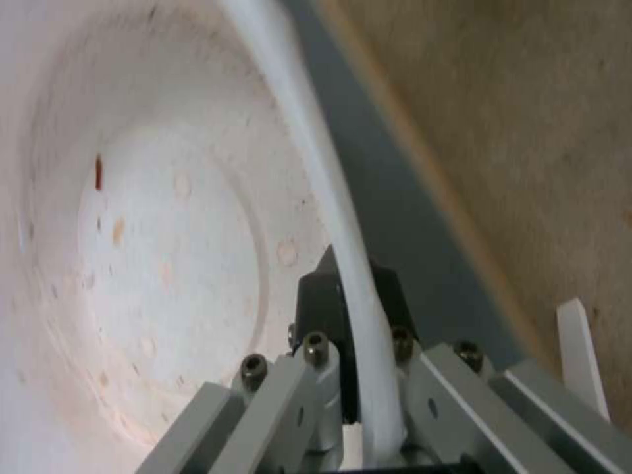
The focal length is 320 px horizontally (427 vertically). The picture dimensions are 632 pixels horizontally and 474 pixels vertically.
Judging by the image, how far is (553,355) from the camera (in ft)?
2.527

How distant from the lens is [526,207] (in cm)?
75.3

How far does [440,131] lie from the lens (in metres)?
0.790

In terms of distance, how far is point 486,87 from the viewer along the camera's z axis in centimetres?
75.2

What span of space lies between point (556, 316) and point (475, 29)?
0.537m

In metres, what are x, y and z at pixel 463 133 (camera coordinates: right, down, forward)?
(0.354, -0.185, 0.775)

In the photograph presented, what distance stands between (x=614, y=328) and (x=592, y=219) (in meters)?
0.195

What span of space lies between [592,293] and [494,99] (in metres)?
0.399

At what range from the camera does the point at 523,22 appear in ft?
2.357

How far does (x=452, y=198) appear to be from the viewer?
2.596ft

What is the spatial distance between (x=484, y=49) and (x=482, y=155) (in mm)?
181

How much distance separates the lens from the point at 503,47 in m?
0.735

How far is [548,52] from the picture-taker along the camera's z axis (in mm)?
709

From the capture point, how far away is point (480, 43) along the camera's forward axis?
0.748m

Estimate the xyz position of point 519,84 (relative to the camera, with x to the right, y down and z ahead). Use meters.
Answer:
(0.463, -0.258, 0.732)

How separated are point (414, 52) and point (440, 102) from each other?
4.43 inches

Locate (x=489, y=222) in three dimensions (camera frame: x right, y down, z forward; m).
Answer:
(0.419, -0.023, 0.779)

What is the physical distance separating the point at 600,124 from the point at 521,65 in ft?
0.611
